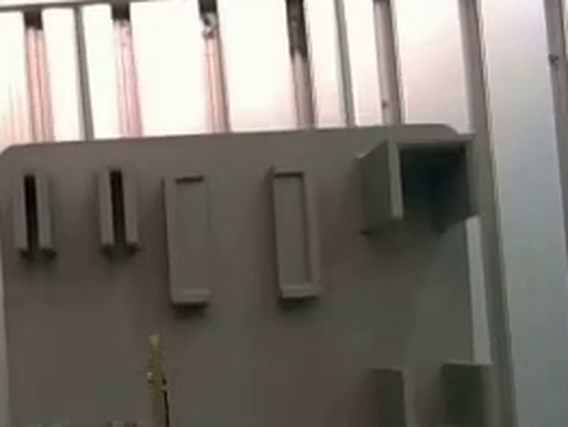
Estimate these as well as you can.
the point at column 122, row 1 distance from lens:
0.402m
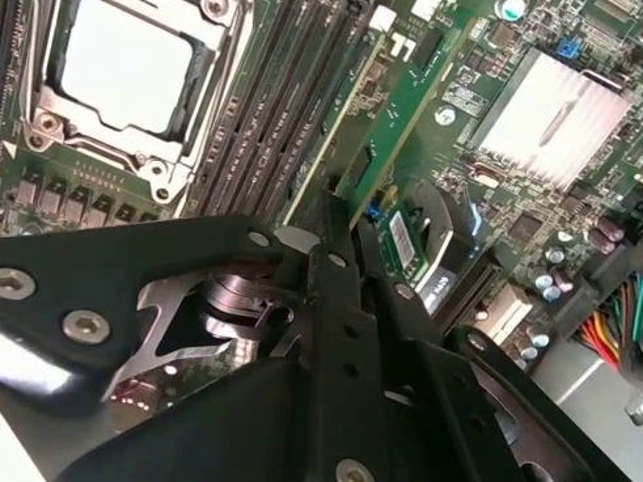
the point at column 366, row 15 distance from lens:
0.186m
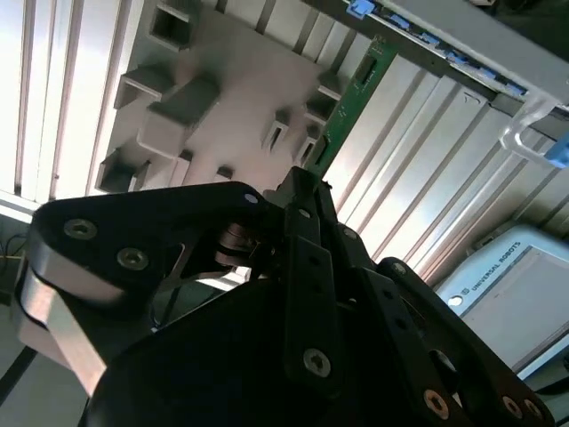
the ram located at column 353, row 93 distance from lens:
0.159m
